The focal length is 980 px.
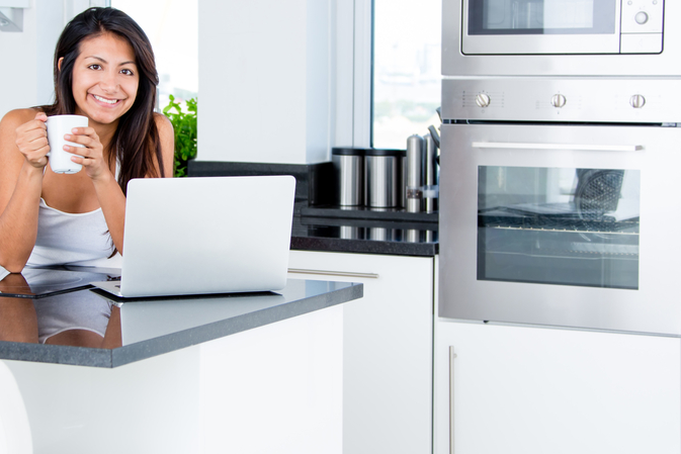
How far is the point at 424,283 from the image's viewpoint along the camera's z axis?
2.58m

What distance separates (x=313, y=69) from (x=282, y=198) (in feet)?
5.10

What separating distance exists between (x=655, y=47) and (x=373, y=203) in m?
1.03

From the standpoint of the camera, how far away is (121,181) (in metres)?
2.28

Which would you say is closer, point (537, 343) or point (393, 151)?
point (537, 343)

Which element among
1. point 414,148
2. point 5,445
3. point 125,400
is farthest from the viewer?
point 414,148

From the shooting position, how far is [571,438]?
8.18 ft

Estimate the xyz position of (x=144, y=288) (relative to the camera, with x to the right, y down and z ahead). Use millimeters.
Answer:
(-309, 97, 1539)

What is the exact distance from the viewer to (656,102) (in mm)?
2392

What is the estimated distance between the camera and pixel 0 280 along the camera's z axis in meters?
1.74

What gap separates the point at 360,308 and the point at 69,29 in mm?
1035

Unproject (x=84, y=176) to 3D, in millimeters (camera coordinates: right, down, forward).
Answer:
(-592, -117, 2245)

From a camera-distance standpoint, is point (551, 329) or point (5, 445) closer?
point (5, 445)

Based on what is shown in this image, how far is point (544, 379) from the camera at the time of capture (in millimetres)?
2506

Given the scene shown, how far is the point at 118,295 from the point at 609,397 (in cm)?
138

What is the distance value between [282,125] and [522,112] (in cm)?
82

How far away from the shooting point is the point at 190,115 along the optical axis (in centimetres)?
335

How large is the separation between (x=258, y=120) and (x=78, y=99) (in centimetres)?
95

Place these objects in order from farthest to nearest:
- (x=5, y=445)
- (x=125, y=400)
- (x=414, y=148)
(x=414, y=148)
(x=125, y=400)
(x=5, y=445)

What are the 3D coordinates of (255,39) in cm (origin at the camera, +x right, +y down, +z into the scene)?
(-26, -57, 298)

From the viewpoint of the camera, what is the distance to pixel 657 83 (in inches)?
94.0

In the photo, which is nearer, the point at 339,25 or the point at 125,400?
the point at 125,400

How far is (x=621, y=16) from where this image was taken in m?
2.38
